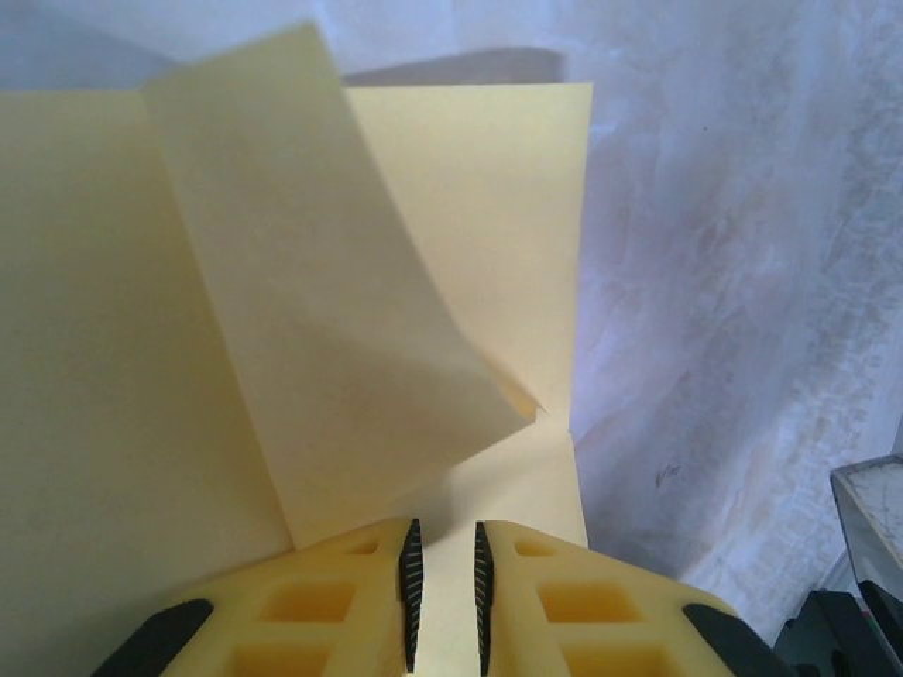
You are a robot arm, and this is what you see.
Quick question, how long is the yellow paper at x=368, y=394? Measure in centimetres. Just the number.
6.5
